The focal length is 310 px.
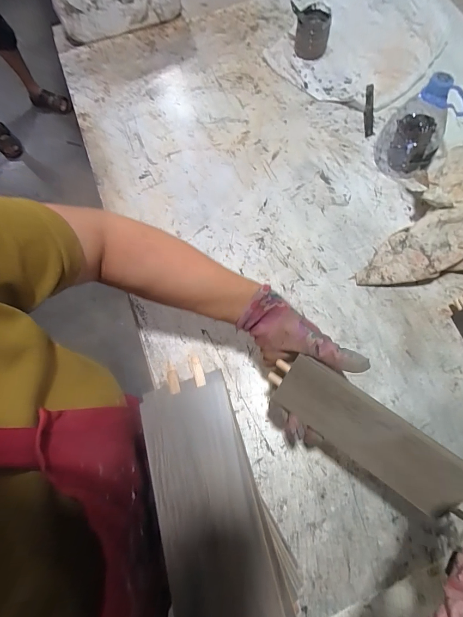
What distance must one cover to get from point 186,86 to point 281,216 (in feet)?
1.283

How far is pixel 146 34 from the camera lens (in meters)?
0.783

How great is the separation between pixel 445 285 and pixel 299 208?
0.263 meters

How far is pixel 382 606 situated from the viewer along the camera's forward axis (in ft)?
1.100

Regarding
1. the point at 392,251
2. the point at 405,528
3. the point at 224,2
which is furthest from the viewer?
the point at 224,2

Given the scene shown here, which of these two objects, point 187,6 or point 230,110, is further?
point 187,6

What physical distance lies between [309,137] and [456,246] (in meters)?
0.331

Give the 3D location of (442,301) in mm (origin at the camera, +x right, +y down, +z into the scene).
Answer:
(321, -10, 448)

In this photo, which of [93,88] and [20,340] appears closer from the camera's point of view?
[20,340]

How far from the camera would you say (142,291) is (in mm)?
349

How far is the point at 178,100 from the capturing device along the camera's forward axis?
67.7 centimetres

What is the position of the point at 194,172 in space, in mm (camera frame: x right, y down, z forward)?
(-61, -243, 590)

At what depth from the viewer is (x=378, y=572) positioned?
337mm

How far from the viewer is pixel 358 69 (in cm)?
62.5

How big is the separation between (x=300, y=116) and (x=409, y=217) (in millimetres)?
295

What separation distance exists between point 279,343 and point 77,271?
20.8cm

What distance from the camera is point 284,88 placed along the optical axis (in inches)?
25.60

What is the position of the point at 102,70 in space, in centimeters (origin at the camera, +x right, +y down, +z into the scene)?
(-27.4, -51.5, 74.1)

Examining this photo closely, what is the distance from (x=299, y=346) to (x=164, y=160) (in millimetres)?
468

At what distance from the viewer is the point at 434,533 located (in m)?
0.342

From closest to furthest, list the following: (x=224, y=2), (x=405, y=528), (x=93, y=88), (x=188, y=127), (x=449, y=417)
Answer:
(x=405, y=528) → (x=449, y=417) → (x=188, y=127) → (x=93, y=88) → (x=224, y=2)

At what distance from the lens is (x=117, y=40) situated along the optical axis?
2.549 feet

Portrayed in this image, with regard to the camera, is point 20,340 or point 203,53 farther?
point 203,53
